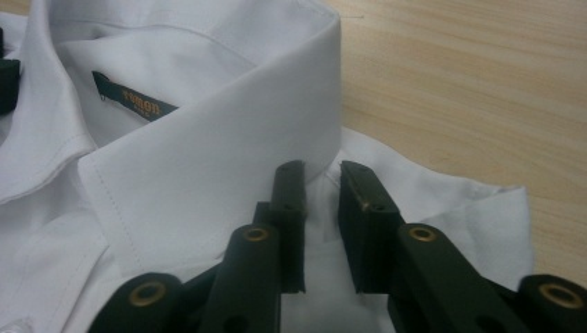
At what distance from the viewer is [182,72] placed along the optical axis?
0.407ft

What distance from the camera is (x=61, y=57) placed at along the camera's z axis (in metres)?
0.129

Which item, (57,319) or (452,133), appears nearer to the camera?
(57,319)

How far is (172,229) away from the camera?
0.286 feet

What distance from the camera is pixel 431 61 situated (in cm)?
14.4

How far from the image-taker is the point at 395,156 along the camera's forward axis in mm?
122

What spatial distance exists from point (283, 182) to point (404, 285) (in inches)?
1.54

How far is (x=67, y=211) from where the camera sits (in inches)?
3.65

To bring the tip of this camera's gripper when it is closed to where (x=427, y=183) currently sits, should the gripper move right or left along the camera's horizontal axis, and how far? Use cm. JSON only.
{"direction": "right", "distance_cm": 3.9}

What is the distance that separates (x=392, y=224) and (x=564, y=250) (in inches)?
3.37

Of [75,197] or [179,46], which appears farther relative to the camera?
[179,46]

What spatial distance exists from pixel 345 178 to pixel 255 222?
30 millimetres

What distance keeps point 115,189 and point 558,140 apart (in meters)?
0.167

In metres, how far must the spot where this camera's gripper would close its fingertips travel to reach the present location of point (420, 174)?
0.041

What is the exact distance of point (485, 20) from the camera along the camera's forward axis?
0.155 meters

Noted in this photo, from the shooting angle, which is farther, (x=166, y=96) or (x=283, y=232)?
(x=166, y=96)

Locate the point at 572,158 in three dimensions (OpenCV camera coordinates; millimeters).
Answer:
(115, -3, 123)

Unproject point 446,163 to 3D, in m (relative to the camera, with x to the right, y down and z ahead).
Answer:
(0.063, -0.001, 0.122)

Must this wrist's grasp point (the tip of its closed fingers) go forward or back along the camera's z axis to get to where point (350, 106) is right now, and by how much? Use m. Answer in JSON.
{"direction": "forward", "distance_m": 0.021}

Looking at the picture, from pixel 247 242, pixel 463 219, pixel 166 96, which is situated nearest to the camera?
pixel 247 242

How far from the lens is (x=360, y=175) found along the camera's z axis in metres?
0.087

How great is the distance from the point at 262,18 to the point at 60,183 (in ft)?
0.289

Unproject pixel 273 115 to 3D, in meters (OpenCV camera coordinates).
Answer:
(-0.006, -0.015, 0.088)

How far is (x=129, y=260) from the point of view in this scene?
0.275 feet

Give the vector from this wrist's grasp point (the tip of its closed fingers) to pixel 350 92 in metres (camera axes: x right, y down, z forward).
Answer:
(0.017, -0.040, 0.024)

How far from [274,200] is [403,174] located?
56 millimetres

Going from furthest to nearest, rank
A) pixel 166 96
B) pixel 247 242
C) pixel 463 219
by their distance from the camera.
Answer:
pixel 166 96 > pixel 463 219 > pixel 247 242
